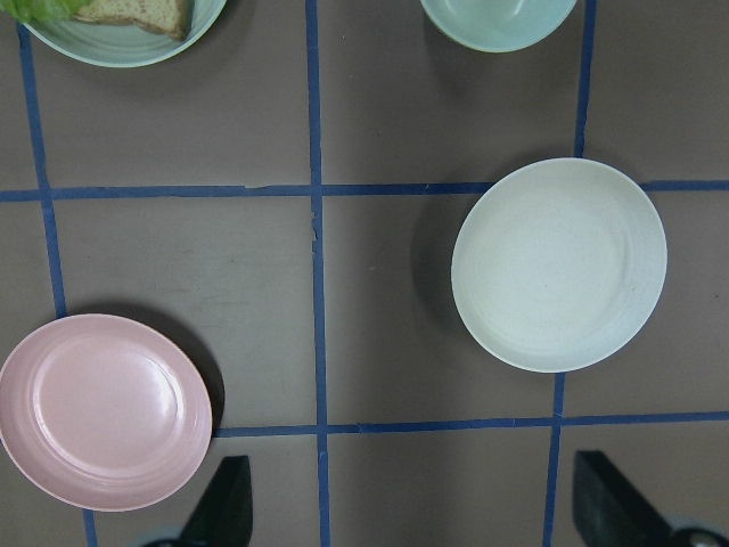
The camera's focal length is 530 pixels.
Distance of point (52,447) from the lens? About 52.6 centimetres
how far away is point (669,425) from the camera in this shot About 55.6 centimetres
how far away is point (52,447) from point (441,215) About 44.9 centimetres
